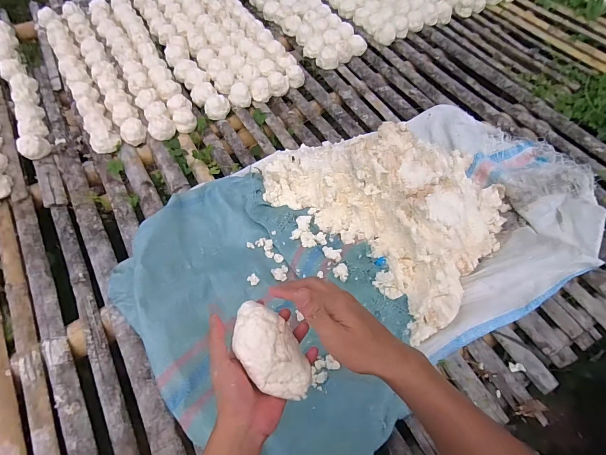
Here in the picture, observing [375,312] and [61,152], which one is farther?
[61,152]

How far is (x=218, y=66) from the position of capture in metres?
1.088

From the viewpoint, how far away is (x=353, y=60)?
3.786ft

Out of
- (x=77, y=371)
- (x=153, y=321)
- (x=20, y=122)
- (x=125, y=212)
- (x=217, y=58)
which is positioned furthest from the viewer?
(x=217, y=58)

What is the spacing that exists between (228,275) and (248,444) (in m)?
0.401

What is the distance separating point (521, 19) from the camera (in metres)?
1.241

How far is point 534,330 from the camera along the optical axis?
669mm

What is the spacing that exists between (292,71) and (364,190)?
53.1cm

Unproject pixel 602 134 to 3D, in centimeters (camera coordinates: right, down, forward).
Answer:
(81.2, -25.2, 92.0)

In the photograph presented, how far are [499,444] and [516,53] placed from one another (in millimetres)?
1247

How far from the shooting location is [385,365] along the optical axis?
13.66 inches

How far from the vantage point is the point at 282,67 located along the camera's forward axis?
43.17 inches

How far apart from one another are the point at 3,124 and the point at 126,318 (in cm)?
76.4

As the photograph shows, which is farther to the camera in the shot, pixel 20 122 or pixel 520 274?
pixel 20 122

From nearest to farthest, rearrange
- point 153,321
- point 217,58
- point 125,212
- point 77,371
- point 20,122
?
point 153,321, point 77,371, point 125,212, point 20,122, point 217,58

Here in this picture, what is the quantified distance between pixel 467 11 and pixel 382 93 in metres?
0.522

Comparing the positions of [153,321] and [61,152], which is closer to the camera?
[153,321]

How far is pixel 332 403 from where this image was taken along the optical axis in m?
0.587

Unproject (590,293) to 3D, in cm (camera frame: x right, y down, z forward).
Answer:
(60.0, 13.8, 70.9)

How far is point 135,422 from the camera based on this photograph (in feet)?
2.060

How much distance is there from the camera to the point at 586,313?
684 millimetres

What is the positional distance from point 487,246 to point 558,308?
17.8 cm

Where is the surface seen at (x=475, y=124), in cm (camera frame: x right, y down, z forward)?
(44.6, -26.8, 88.0)
